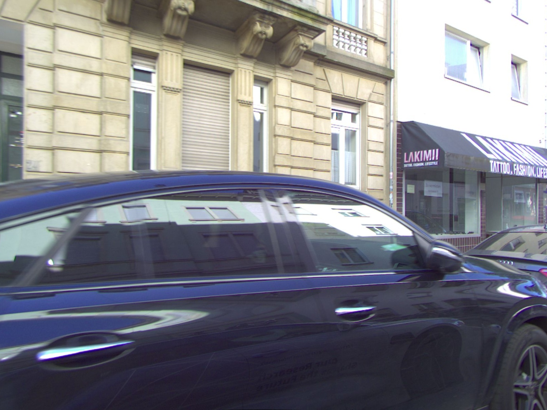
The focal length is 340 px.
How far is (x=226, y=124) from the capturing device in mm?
6438

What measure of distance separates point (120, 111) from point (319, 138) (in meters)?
4.10

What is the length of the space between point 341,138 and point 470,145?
3.59 metres

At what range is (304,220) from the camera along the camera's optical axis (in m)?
1.63

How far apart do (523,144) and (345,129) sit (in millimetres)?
7070

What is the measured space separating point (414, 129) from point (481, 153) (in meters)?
1.92

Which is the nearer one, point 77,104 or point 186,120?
point 77,104

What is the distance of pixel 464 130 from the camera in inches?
387

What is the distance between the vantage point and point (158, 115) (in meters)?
5.63

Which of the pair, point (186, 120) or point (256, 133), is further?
point (256, 133)

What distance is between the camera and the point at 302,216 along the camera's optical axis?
5.45 feet

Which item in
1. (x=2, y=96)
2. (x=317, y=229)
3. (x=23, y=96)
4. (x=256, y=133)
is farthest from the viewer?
(x=256, y=133)

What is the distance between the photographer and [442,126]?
9.35 m

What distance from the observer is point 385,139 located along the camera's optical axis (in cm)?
868

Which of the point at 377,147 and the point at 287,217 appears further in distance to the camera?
the point at 377,147

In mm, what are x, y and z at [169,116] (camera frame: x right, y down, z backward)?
(-1756, -1432, -5639)

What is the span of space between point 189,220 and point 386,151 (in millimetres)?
8101

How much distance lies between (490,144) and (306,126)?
20.1 ft

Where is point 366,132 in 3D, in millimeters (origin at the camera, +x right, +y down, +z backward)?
(2249, -1685, -8286)

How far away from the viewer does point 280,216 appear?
154cm

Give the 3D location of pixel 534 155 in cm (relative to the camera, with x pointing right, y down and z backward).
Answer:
(828, -151, -1103)

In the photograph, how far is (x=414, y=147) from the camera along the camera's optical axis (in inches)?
337

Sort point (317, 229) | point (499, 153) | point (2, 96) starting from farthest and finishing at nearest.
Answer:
point (499, 153) > point (2, 96) > point (317, 229)
